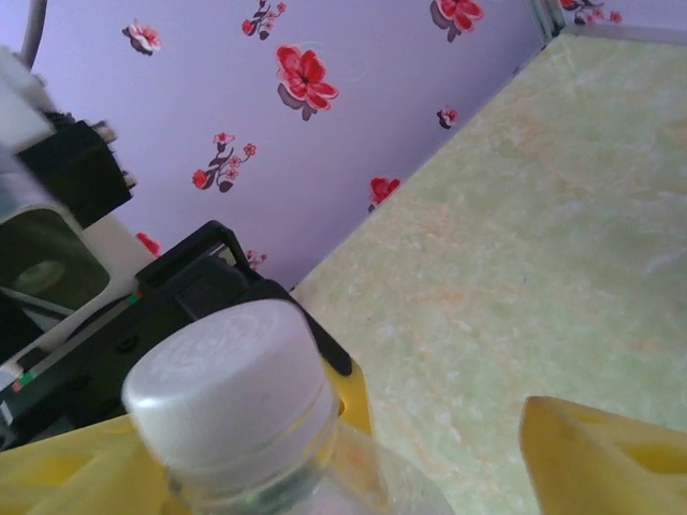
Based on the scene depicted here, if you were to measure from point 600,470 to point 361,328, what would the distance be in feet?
1.743

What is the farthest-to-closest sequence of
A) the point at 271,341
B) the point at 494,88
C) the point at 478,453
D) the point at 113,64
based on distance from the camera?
the point at 494,88 → the point at 113,64 → the point at 478,453 → the point at 271,341

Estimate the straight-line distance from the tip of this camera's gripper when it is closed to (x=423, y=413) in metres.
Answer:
0.400

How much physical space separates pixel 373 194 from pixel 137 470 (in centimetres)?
74.7

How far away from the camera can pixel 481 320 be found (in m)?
0.478

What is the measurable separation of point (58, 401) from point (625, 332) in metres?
0.426

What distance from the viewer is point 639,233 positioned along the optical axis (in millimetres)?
418

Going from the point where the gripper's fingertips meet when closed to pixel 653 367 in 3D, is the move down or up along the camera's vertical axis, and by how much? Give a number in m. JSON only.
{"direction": "down", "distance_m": 0.056}

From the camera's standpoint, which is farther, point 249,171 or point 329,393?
point 249,171

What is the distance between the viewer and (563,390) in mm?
384

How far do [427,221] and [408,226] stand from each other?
3.4 cm

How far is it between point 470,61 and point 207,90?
445 millimetres

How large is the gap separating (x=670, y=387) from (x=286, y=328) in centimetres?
39.4

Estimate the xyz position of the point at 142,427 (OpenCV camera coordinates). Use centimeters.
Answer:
(-3.2, 2.7, 6.6)

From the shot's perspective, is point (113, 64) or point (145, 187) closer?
point (113, 64)

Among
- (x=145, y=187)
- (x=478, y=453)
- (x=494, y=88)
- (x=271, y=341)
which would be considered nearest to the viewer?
(x=271, y=341)

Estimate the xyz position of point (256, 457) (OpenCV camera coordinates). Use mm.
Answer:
(-14, 30, 62)

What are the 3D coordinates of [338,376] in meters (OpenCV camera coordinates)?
(-0.002, 0.034, 0.120)

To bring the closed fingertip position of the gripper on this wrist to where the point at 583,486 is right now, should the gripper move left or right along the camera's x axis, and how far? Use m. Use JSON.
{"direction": "right", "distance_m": 0.039}

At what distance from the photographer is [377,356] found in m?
0.546

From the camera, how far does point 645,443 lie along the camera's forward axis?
70 mm

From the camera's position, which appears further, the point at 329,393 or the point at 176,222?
the point at 176,222

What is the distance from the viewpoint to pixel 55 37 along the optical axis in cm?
53.1

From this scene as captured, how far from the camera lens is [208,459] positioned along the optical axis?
0.199 feet

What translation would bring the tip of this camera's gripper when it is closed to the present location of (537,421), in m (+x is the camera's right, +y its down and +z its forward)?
(0.038, -0.003, -0.007)

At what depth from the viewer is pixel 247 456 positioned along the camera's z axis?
6.2 centimetres

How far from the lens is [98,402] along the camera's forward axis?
0.122m
